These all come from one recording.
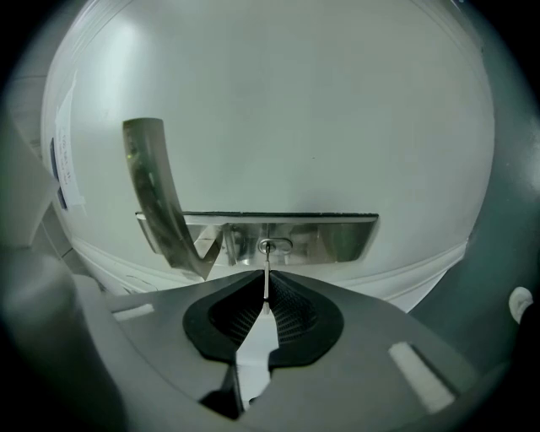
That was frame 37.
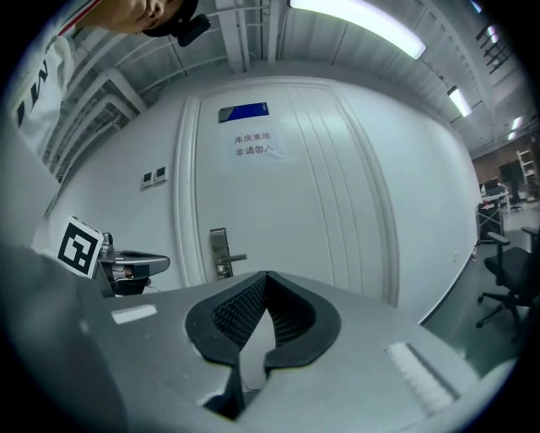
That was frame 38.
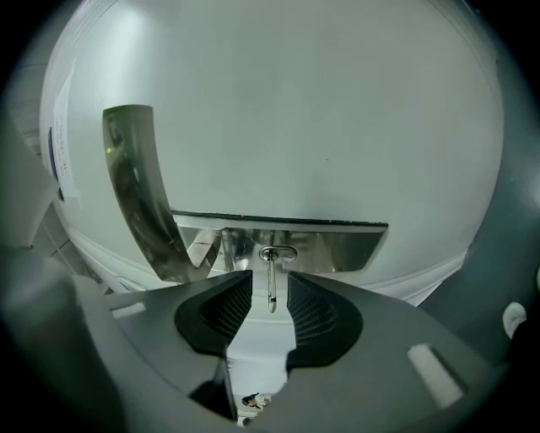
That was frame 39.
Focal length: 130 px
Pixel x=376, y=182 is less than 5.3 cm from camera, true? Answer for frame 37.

no

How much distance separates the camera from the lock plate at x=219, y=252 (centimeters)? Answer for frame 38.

49.4

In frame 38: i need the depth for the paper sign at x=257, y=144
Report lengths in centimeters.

56.1

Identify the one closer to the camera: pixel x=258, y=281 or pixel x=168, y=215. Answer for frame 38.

pixel x=258, y=281

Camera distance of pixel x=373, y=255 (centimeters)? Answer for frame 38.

49.5

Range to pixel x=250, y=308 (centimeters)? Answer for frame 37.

8.5

